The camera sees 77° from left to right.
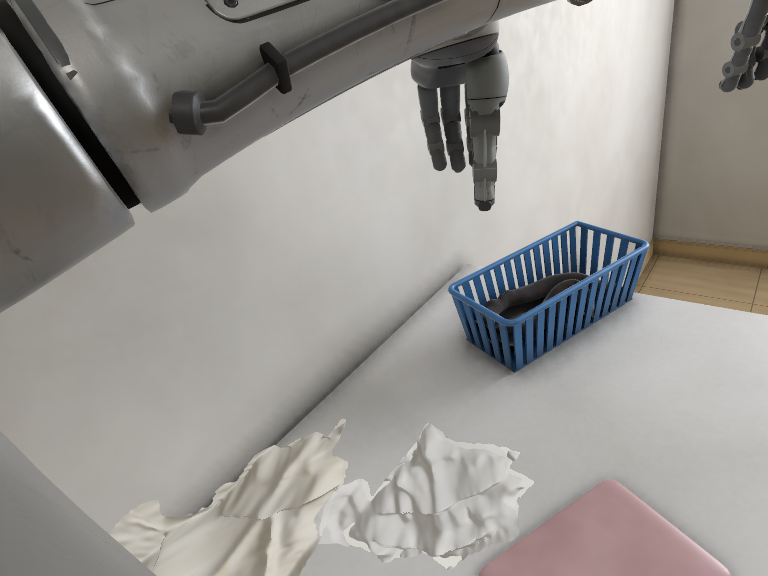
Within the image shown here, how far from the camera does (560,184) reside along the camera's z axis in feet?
3.858

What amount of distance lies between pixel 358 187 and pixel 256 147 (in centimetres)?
16.2

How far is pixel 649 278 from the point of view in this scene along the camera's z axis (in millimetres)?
2049

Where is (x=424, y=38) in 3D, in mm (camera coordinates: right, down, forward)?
(16, -98, 190)

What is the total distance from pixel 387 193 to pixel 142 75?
21.58 inches

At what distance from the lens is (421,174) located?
725 mm

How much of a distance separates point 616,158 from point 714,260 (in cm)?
92.1

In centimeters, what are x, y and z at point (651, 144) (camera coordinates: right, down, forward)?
(101.8, -54.6, 183.4)

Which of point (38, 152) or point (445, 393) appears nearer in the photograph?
point (38, 152)

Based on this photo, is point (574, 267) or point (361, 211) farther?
point (574, 267)

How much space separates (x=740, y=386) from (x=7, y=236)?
25.04 inches

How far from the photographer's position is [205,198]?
46.2 cm

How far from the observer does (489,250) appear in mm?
945

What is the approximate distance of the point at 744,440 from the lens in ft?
1.529

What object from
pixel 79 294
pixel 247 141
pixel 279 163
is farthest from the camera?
pixel 279 163

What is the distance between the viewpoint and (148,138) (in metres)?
0.138

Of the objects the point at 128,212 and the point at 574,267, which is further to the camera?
the point at 574,267

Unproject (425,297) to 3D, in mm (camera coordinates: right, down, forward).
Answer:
(69, 16, 796)

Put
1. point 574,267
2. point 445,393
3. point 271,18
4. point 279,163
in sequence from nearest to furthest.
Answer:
point 271,18 < point 279,163 < point 445,393 < point 574,267

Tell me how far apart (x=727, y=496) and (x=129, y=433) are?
0.540 metres

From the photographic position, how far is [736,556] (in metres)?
0.382

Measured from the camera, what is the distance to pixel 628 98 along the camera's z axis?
1.489 m

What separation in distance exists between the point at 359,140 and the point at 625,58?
1.172 m
